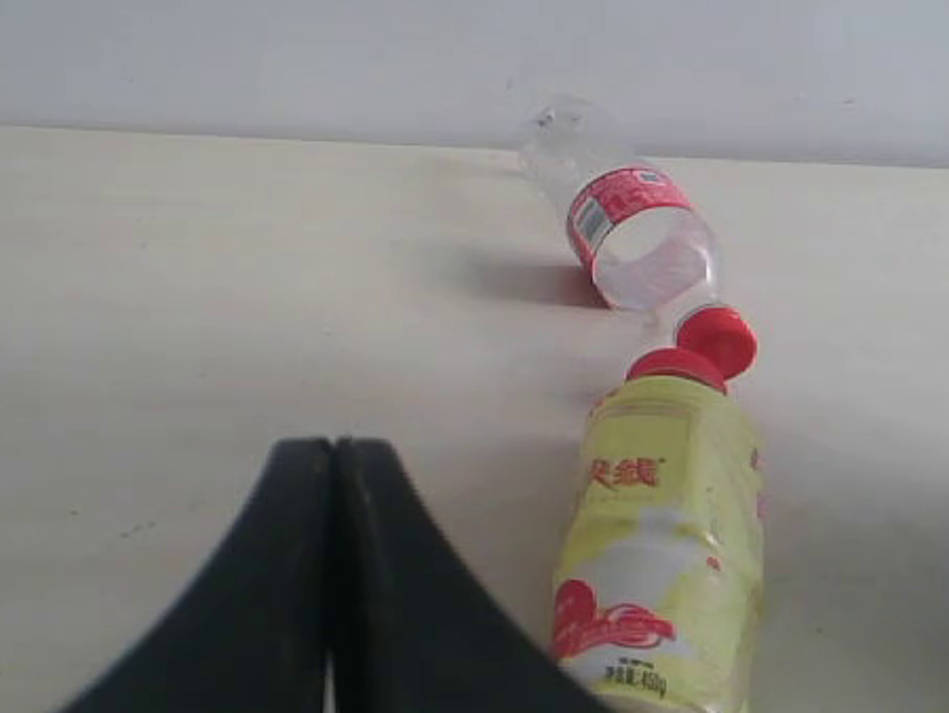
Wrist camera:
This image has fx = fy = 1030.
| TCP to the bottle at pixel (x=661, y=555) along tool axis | 15.7 centimetres |
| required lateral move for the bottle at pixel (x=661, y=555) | Right |
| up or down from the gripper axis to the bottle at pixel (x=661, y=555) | Down |
